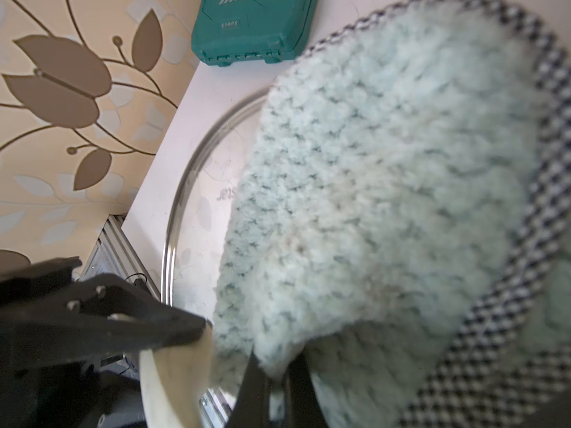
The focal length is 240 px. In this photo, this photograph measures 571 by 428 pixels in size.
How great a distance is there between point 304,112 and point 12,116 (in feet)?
1.918

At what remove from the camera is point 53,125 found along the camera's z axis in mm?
438

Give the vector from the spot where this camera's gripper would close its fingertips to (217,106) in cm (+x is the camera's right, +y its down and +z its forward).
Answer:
(-12.9, -24.7, 36.5)

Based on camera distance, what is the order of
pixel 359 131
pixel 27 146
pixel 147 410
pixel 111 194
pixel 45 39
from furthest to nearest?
pixel 111 194
pixel 27 146
pixel 45 39
pixel 147 410
pixel 359 131

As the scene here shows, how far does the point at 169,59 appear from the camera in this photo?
515 mm

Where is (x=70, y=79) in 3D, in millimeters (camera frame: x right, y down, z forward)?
(-397, -233, 421)

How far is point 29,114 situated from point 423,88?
2.029 feet

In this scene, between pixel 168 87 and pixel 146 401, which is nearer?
pixel 146 401

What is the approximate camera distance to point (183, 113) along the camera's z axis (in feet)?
1.669

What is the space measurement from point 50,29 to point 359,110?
56.5 centimetres

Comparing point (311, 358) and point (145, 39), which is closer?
point (311, 358)

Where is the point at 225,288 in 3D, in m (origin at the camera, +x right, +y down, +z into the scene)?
(-0.030, 0.034, 0.117)

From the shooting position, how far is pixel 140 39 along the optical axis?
461 millimetres

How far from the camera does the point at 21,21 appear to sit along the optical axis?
0.347 metres

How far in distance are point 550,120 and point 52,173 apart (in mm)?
696

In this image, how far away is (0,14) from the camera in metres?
0.331

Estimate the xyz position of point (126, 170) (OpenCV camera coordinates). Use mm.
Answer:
(-399, -103, 580)

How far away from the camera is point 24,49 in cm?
36.4

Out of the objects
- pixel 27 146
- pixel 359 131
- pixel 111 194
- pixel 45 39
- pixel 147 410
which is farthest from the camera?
pixel 111 194

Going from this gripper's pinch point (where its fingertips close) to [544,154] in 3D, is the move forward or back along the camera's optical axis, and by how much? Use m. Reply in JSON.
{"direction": "back", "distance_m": 0.037}

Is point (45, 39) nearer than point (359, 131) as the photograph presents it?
No

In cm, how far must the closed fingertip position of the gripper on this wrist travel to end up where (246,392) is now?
3.1

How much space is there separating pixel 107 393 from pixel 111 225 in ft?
1.859

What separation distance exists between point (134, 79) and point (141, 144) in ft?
0.458

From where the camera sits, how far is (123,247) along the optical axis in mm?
564

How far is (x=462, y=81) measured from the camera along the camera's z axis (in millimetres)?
63

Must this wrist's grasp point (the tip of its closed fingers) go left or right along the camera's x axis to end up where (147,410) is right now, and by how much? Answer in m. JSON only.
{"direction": "left", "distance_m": 0.069}
